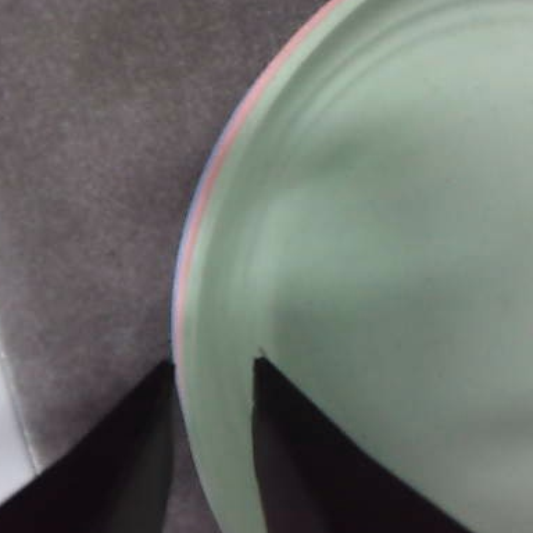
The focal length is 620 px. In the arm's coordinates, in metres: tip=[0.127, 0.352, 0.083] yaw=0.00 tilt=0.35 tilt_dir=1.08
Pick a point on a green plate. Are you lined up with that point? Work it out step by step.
Green plate: pixel (415, 226)
Going straight down, the gripper lands at: (203, 358)
Gap right in the image ≈ 0.060 m
Gap up in the image ≈ 0.029 m
Image right, in the arm's axes = (cos(yaw), sin(yaw)) = (cos(0.00), sin(0.00)) = (1.000, 0.000)
Image up, in the arm's axes = (-sin(yaw), cos(yaw)) = (0.000, 1.000)
Move = gap right * image right + gap up * image up = 0.060 * (1.000, 0.000) + 0.029 * (0.000, 1.000) = (0.060, 0.029) m
Target = tip + move = (0.127, 0.352) + (0.060, 0.029) = (0.187, 0.381) m
Length of the move = sqrt(0.060^2 + 0.029^2) = 0.067 m
Lined up (within 0.02 m)? 0.067 >= 0.02, so no
